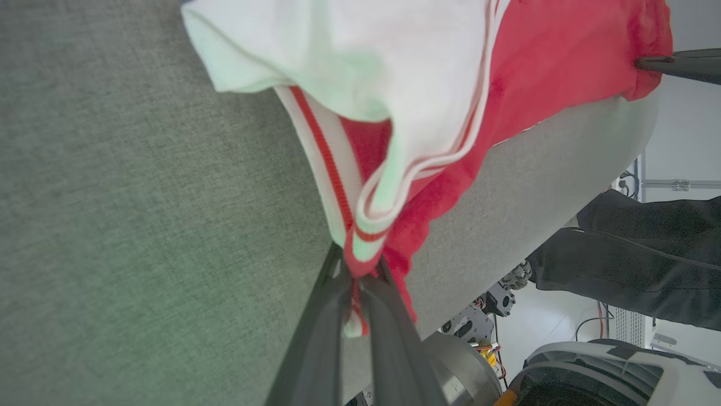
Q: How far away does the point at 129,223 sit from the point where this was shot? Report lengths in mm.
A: Approx. 94 mm
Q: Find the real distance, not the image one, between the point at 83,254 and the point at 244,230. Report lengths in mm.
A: Approx. 53 mm
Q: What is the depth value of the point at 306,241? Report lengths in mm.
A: Approx. 132 mm
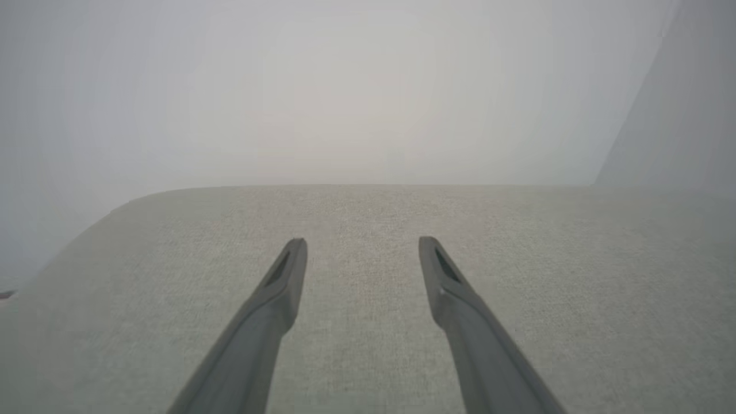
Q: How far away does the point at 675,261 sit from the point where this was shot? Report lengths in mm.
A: Approx. 289 mm
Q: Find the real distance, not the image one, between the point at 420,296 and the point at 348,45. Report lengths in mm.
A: Approx. 468 mm
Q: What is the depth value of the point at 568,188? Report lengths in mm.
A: Approx. 457 mm
